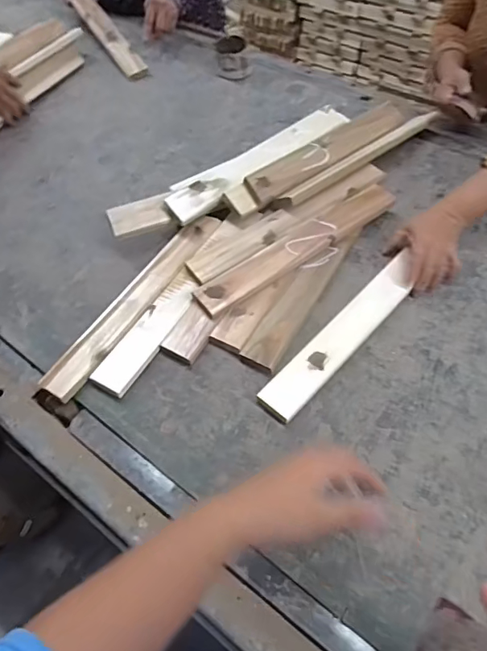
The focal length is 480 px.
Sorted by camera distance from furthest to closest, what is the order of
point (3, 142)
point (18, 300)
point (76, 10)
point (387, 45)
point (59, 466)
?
1. point (387, 45)
2. point (76, 10)
3. point (3, 142)
4. point (18, 300)
5. point (59, 466)

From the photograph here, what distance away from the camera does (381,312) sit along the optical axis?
66.2 centimetres

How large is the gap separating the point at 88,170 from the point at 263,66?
45.9cm

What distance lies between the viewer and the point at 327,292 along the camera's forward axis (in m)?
0.691

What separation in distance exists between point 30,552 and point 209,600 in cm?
100.0

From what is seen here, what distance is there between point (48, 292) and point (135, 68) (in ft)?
2.114

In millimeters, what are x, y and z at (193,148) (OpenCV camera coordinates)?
(-97, -344, 932)

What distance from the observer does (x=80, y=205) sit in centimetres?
83.5

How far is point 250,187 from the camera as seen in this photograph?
744mm

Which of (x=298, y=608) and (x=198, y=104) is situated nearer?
(x=298, y=608)

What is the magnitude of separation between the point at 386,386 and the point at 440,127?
0.565 m

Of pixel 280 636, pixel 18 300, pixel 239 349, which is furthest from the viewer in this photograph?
pixel 18 300

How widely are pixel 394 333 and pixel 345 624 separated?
0.355 metres

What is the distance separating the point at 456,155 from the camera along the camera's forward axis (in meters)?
0.863

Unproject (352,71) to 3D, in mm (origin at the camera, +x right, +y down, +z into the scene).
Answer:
(578, -1350, 2546)

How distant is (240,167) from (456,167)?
38.3 centimetres

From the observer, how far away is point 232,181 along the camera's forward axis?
772 millimetres

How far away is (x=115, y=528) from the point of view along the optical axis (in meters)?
0.534

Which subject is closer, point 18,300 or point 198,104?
point 18,300

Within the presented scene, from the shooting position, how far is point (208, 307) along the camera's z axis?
0.662 metres

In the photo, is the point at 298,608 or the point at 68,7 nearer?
the point at 298,608

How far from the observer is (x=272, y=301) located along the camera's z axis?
0.678m

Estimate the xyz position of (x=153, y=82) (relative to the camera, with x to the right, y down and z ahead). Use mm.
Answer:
(-206, -554, 1095)
